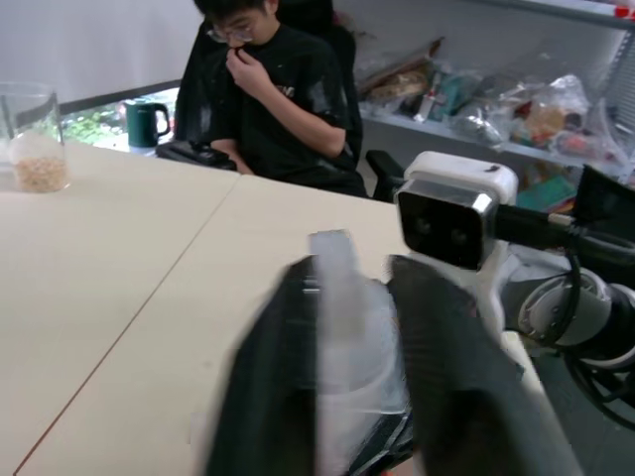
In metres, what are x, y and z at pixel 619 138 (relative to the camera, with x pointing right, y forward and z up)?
(1.007, 1.298, 0.345)

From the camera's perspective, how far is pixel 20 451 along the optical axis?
229 mm

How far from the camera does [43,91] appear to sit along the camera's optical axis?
49.0cm

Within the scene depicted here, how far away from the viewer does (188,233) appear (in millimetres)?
474

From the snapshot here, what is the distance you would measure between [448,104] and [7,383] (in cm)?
144.8

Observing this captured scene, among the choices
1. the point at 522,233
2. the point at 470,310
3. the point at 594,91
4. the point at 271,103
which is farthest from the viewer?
the point at 594,91

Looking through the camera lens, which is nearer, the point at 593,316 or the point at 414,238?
the point at 414,238

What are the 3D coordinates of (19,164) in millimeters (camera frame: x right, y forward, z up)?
(-378, 482, 96)

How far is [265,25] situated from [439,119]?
0.755 m

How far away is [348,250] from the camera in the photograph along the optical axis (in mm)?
98

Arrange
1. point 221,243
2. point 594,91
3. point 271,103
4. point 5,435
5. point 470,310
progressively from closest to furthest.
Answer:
point 470,310
point 5,435
point 221,243
point 271,103
point 594,91

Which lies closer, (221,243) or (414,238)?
(414,238)

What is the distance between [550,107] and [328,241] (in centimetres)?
149.0

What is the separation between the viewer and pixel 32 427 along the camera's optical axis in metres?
0.242

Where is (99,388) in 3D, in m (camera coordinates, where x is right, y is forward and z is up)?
(-0.156, 0.273, -0.105)

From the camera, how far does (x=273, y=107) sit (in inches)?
38.04

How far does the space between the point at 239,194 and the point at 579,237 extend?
49.6cm

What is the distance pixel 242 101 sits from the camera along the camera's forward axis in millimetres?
1019

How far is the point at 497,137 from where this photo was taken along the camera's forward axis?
1.334 meters

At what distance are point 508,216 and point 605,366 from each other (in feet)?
0.657

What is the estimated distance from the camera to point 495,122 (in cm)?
133.8

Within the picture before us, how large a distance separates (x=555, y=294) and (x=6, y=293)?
0.432m

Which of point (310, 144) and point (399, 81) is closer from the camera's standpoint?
point (310, 144)
